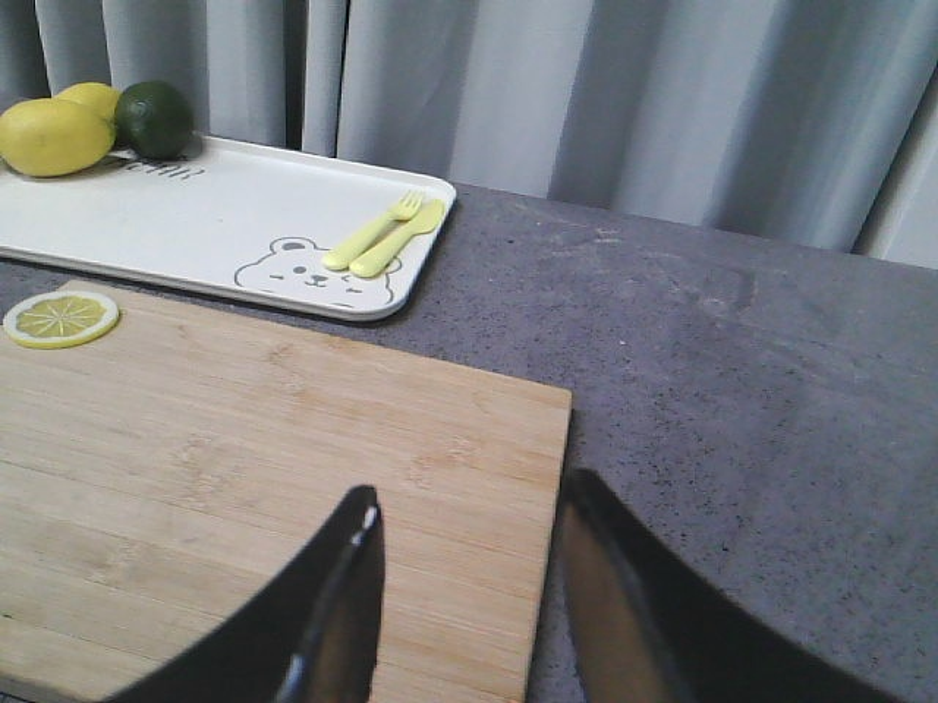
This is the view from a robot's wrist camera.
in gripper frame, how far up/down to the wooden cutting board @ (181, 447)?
Down: 10.3 centimetres

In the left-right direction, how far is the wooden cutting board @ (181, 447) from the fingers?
Left: 14.2 centimetres

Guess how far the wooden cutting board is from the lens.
35.1 centimetres

